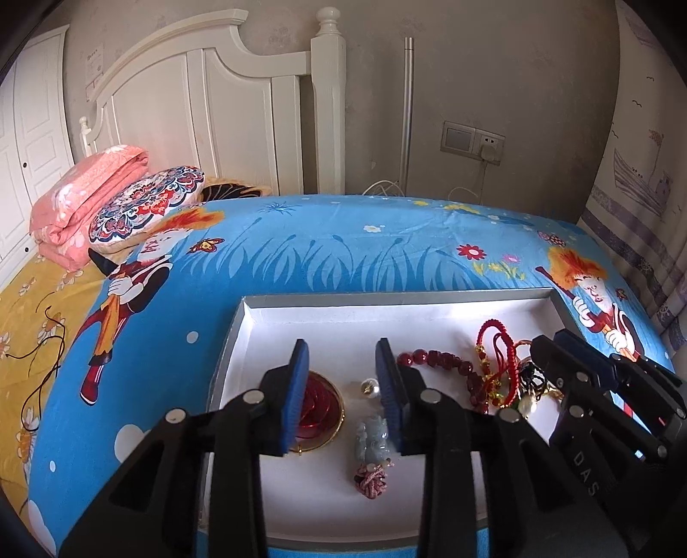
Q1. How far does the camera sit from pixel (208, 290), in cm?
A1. 24.7 centimeters

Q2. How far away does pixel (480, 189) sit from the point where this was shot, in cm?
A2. 64.9 centimeters

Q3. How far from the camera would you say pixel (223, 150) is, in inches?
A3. 28.4 inches

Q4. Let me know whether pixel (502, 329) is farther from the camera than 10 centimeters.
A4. yes

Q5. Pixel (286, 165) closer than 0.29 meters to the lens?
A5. no

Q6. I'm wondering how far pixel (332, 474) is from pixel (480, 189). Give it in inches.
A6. 29.8 inches

